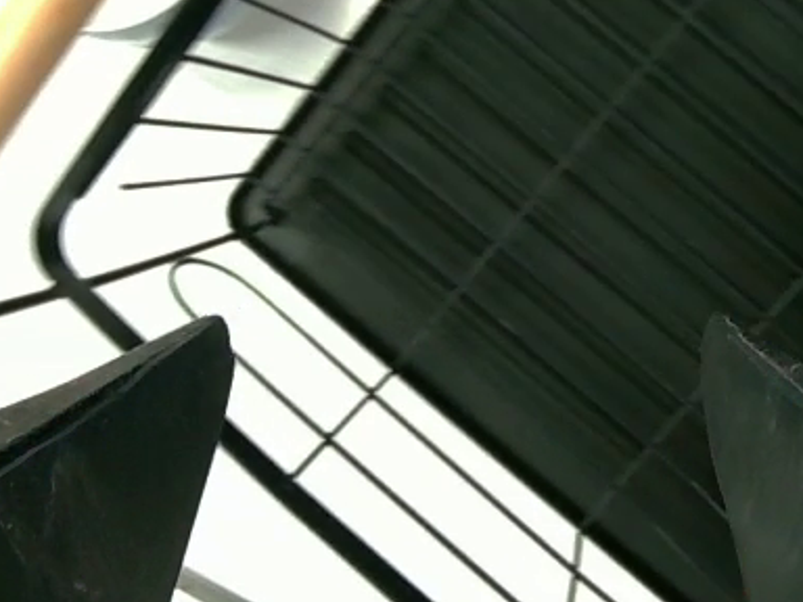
(1) how much further does the gripper need to advance to be level with the dish rack located at (496, 157)
Report lengths in m.
Solution: 0.206 m.
(2) How far does the dish rack located at (496, 157) sit to either side of the jaws? Report lengths in m.
Solution: 0.006 m right.
